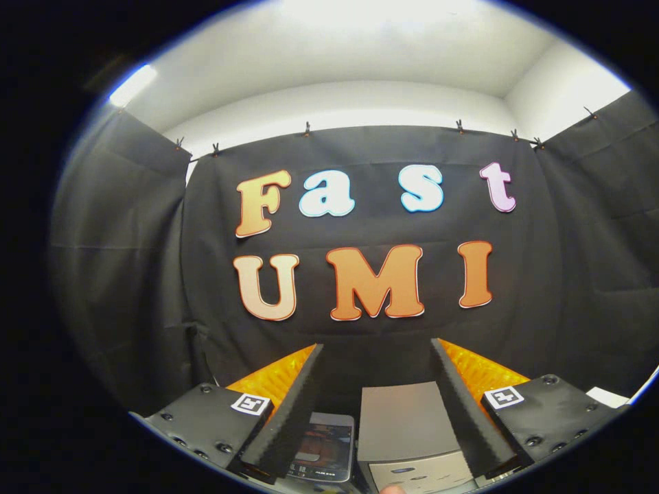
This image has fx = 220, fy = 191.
As far as I can tell, the point at column 206, row 237 is 105.8 centimetres from the camera.
As far as I can tell, the pale wall near column 342, row 110 is 125.6 centimetres from the camera.
As far as I can tell, the point at column 364, row 125 is 109.8 centimetres from the camera.
As far as I can tell, the point at column 363, row 118 is 122.6 centimetres from the camera.
